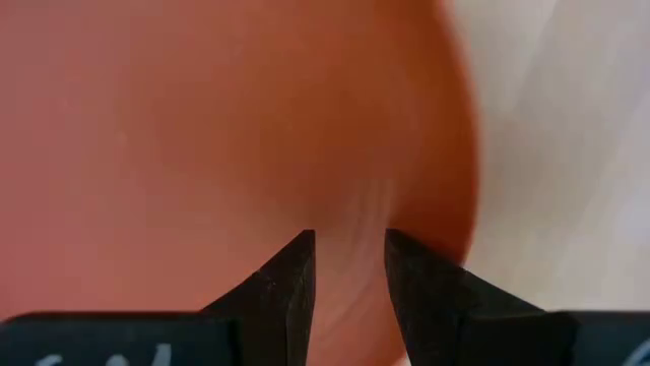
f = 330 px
If you stretched a string from the point at x=486, y=219 straight to the point at x=393, y=32, how long would it be? roughly 6.6 cm
how about the point at x=180, y=54, is it farther than 30 cm from the camera
(Y/N) N.
Is the point at x=382, y=287 at less than 9 cm from the camera? (Y/N) N.
Give me the direct distance from the point at x=180, y=54 to the point at x=332, y=252. Straight line: 8.4 cm.
The point at x=393, y=32 and the point at x=43, y=220: which one is nearer to the camera? That's the point at x=393, y=32.
the depth at the point at x=600, y=264? It's about 10.4 cm away.
